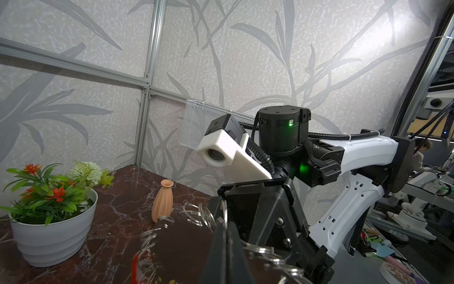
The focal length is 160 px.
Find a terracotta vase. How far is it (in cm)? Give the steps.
Position in the image: (163, 203)
Endpoints: (154, 199), (172, 204)
Size in pixels = √((172 - 154)² + (204 - 199)²) = 19 px
Real size ≈ 5.5 cm
Depth = focal length · real size / size in pixels = 160 · 5.5 / 19 = 46.3 cm
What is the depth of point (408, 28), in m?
0.543
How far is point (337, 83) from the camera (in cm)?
61.4
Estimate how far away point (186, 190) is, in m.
0.717
